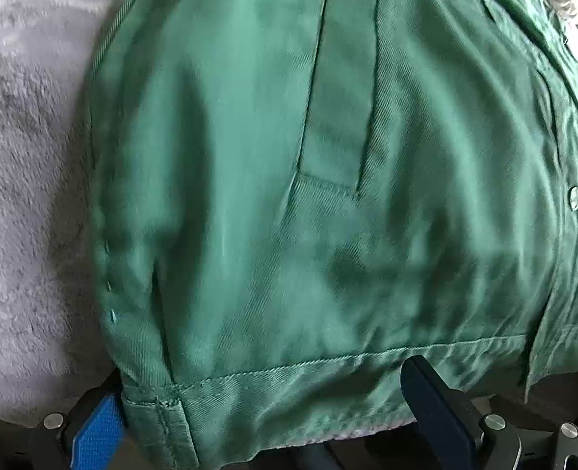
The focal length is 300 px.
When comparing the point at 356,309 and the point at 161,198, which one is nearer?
the point at 161,198

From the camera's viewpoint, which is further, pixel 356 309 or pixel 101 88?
pixel 356 309

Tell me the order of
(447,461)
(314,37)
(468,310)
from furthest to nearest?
(468,310), (314,37), (447,461)

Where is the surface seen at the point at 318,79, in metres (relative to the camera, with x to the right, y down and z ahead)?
(0.010, -0.052, 0.090)

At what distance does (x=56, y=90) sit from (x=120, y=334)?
79 mm

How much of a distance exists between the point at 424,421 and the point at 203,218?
9.7 centimetres

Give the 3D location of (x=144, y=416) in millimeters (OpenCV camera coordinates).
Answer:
(-45, 56, 74)

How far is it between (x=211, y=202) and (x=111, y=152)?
3.3cm

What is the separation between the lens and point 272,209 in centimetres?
9.1

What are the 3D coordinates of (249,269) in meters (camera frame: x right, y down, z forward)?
(-0.012, 0.010, 0.089)

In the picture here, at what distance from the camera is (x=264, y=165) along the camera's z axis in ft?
0.288

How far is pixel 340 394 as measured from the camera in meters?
0.113

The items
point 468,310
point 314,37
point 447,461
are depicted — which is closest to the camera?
point 447,461

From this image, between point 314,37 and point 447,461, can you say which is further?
point 314,37

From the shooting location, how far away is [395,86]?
0.326 feet

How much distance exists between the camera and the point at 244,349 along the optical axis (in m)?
0.092

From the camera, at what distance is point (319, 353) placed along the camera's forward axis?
10.6cm

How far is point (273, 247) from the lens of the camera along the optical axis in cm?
9.3

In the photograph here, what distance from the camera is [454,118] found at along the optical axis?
113 millimetres

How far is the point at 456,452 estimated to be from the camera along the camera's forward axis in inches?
2.28

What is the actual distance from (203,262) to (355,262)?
0.054m

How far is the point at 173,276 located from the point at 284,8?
95 millimetres
